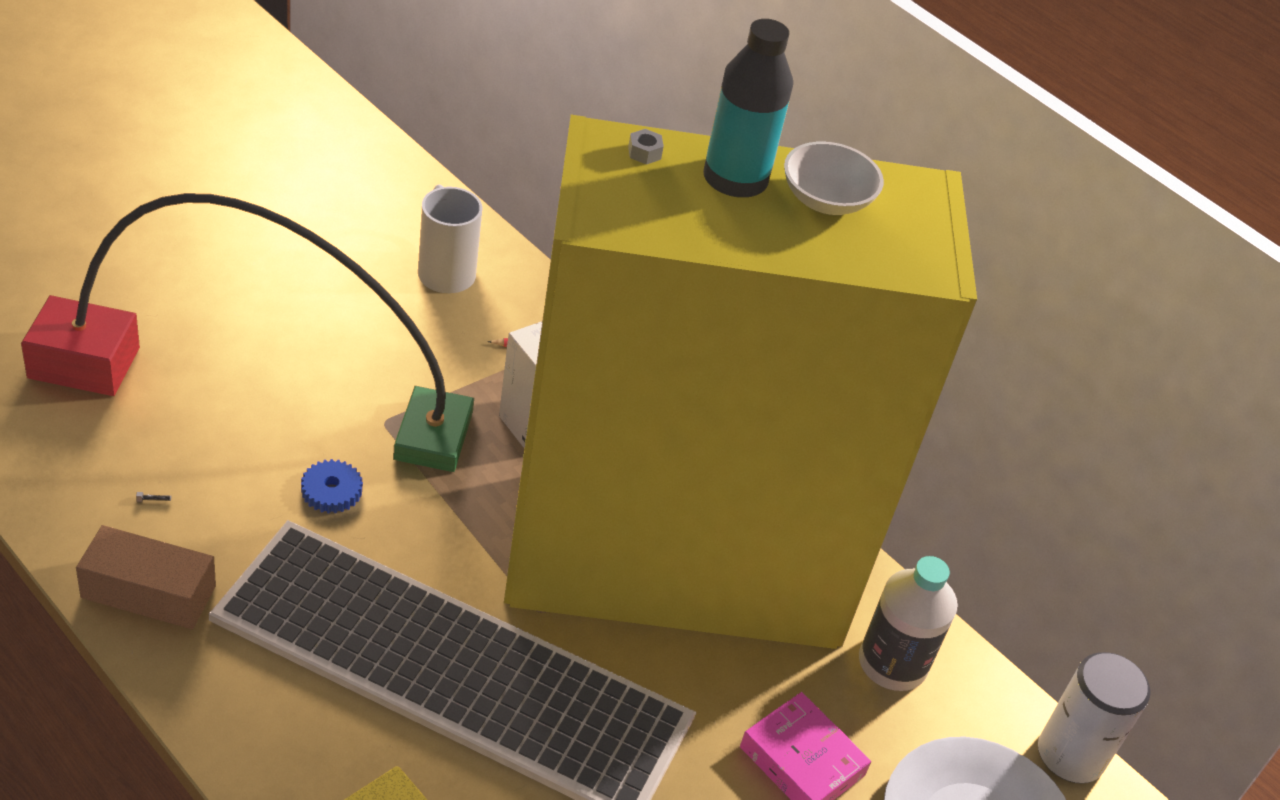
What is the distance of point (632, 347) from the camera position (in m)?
1.35

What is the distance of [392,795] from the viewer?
1.41 meters

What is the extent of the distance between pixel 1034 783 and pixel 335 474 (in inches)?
28.66

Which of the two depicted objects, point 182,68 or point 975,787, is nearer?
point 975,787

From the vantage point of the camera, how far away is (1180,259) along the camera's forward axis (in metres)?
1.73

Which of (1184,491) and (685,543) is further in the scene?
(1184,491)

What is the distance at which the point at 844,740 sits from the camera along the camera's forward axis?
152.6 centimetres

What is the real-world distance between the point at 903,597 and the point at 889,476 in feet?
0.48

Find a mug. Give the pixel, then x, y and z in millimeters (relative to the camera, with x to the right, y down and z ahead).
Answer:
[449,239], at (-207, -175, 1839)

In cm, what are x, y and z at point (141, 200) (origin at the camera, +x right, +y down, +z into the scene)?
(-56.9, -22.8, 193.0)

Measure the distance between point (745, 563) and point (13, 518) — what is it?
69.2 cm

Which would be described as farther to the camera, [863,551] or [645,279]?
[863,551]

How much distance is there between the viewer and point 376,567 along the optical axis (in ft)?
5.25

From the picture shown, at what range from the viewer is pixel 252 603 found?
155.3 centimetres

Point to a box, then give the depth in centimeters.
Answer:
[805, 752], 151.1 centimeters

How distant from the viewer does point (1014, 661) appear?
2.19 metres

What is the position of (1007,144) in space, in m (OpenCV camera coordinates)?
(0.399, -0.278, 1.837)

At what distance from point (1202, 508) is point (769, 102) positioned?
83.7cm

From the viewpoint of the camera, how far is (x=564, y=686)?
153.5 cm
